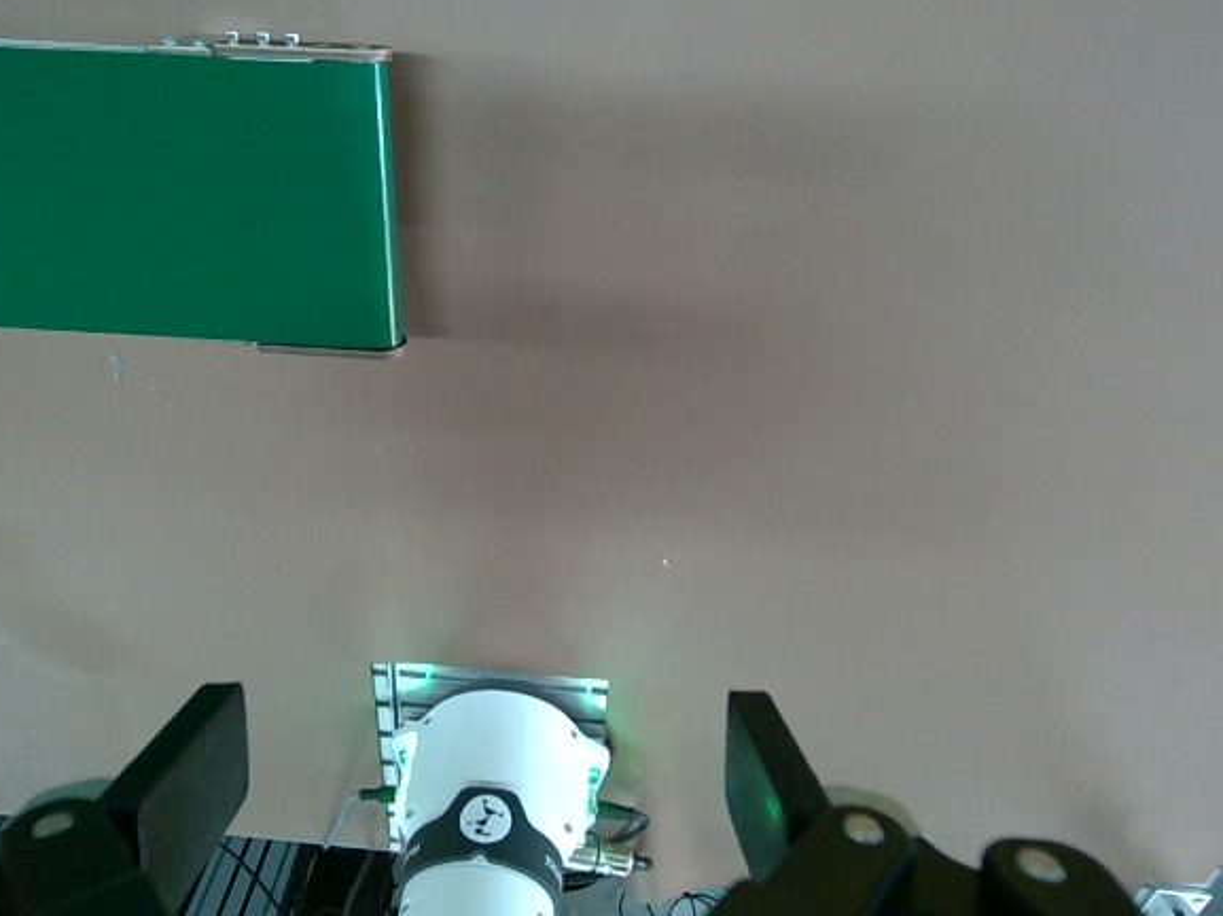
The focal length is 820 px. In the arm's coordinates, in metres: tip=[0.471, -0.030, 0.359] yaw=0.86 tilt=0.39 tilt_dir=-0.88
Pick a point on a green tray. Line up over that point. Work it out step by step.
Green tray: pixel (193, 185)
Where the gripper would land: (567, 217)
Gap right in the image: about -0.188 m
Gap up in the image: about 0.035 m
Image right, in the arm's axes = (cos(yaw), sin(yaw)) = (cos(0.86), sin(0.86)) = (0.652, 0.758)
Image up, in the arm's axes = (-sin(yaw), cos(yaw)) = (-0.758, 0.652)
Move = gap right * image right + gap up * image up = -0.188 * (0.652, 0.758) + 0.035 * (-0.758, 0.652) = (-0.149, -0.120) m
Target = tip + move = (0.471, -0.030) + (-0.149, -0.120) = (0.322, -0.150) m
Distance to move = sqrt((-0.149)^2 + (-0.120)^2) = 0.191 m
Already lined up (within 0.02 m)? 0.191 >= 0.02, so no
